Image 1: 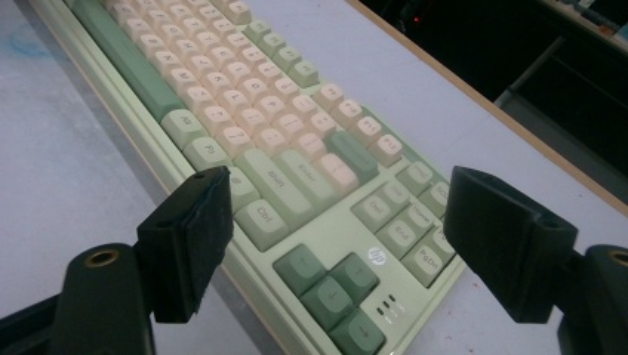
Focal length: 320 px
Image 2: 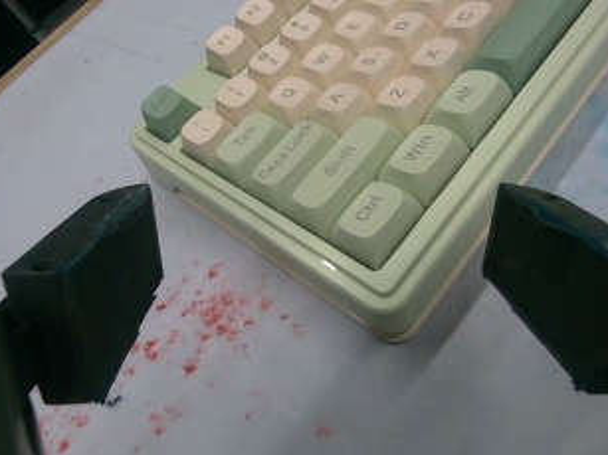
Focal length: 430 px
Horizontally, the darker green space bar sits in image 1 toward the left.
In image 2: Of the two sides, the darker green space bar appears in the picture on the right.
